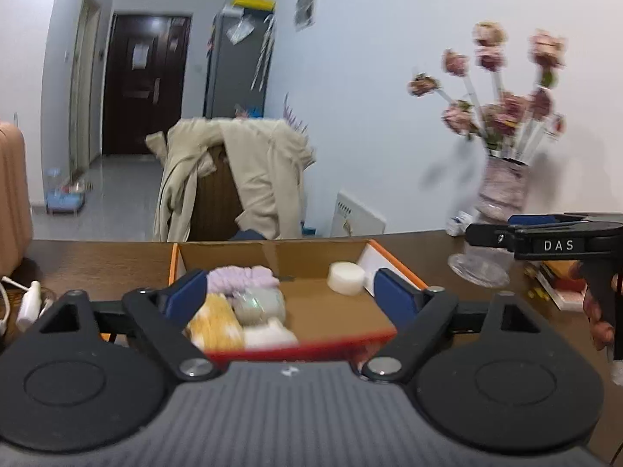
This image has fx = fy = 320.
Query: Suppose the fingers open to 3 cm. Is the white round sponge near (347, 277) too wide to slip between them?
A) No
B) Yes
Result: B
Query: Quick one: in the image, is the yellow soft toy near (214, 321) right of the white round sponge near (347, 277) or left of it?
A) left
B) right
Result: A
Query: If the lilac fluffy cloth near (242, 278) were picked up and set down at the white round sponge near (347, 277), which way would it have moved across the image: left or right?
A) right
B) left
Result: A
